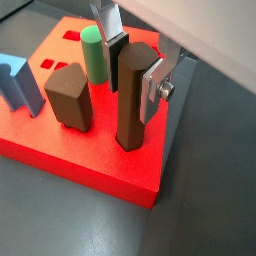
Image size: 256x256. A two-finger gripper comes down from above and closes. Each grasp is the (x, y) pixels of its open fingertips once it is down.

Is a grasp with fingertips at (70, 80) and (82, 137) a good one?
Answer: Yes

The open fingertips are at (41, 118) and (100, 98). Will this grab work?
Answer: Yes

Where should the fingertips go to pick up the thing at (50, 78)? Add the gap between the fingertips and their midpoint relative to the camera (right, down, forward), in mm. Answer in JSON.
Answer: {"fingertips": [[42, 113], [97, 94]], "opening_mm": 70, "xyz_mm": [-68, -23, 198]}

